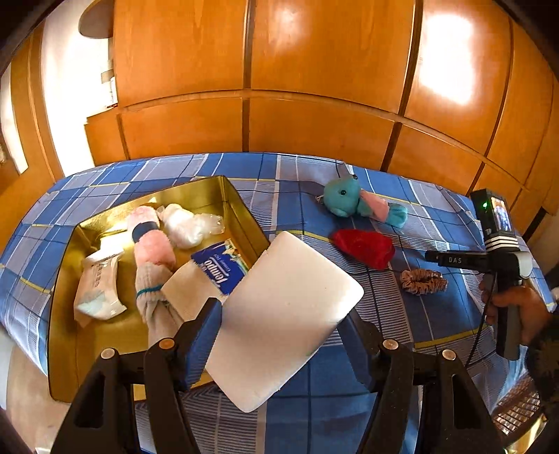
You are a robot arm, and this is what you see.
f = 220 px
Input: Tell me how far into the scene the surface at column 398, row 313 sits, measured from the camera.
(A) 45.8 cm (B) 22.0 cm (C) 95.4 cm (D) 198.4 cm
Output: B
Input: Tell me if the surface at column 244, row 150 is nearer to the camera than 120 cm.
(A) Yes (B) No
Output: A
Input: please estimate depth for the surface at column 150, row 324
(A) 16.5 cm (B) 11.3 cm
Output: A
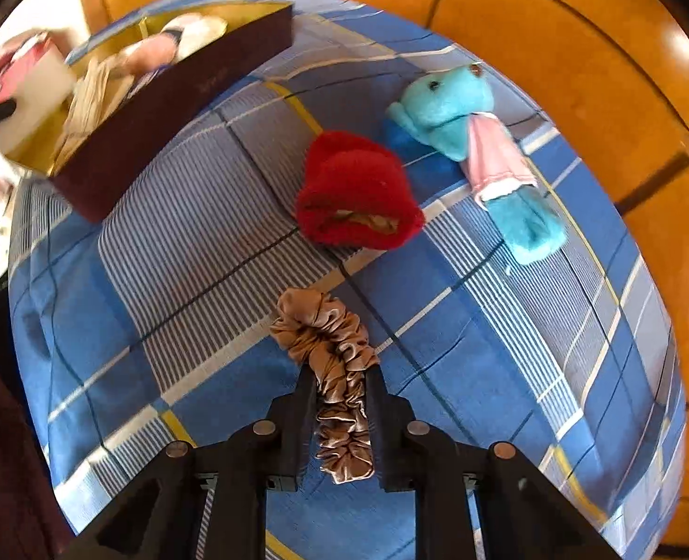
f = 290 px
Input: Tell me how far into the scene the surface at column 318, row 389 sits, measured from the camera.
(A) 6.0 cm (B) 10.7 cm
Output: B
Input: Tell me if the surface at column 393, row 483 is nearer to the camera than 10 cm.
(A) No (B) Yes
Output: B
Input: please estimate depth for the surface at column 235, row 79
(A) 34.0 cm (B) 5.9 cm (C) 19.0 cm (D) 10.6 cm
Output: C
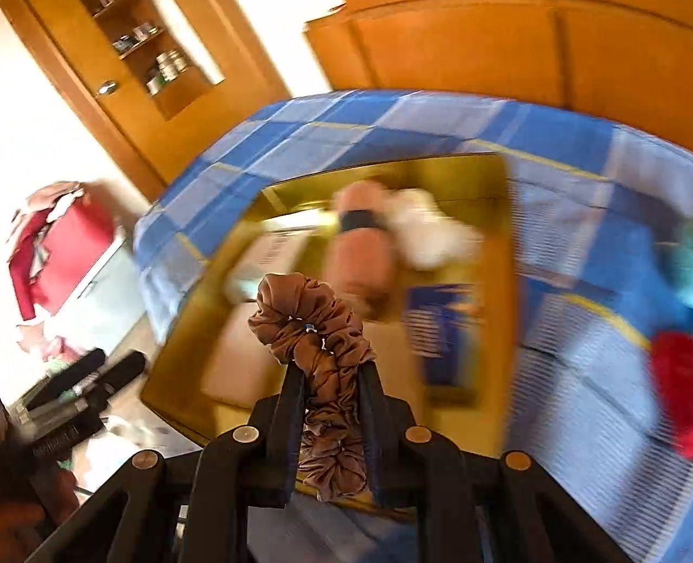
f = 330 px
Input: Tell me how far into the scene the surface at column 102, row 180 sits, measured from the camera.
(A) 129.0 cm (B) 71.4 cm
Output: A
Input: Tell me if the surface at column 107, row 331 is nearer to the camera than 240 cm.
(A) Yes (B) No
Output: A
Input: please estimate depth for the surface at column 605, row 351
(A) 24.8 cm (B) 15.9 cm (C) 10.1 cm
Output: B
